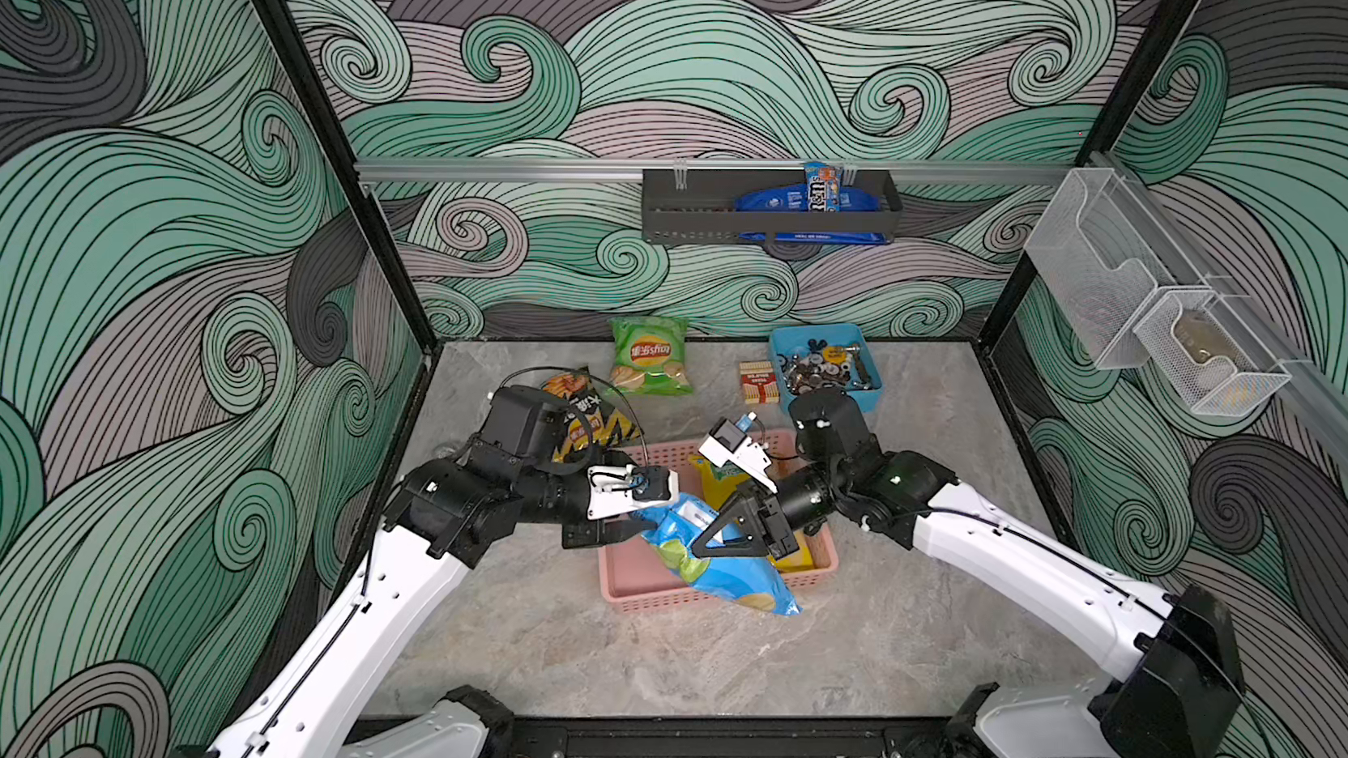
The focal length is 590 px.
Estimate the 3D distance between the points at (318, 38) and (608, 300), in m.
0.608
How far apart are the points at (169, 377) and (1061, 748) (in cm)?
98.3
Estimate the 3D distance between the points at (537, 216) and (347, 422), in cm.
48.0
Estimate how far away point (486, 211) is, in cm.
105.4
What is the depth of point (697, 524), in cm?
63.8
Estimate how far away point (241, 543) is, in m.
0.749
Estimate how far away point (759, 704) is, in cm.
79.5
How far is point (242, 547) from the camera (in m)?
0.750
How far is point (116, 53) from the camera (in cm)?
58.9
